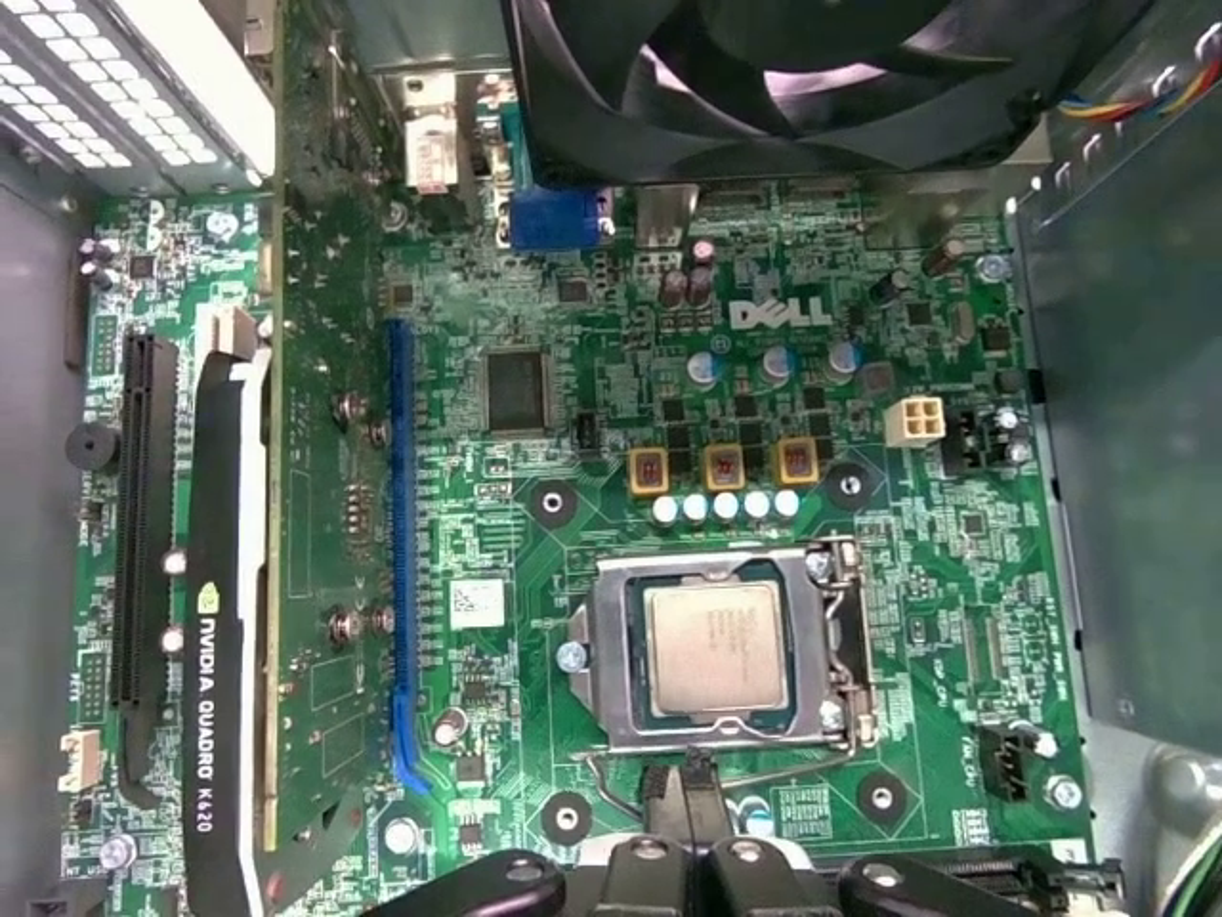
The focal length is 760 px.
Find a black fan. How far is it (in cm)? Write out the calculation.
Pixel: (642, 90)
Endpoints: (522, 92), (1064, 92)
Size in pixels = 1064 - 522 = 542 px
Actual size: about 9.4 cm
Distance = focal length * actual size / size in pixels = 760 * 9.4 / 542 = 13.2 cm
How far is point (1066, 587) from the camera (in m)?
0.193
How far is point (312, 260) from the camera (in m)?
0.135
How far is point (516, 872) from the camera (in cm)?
9.8
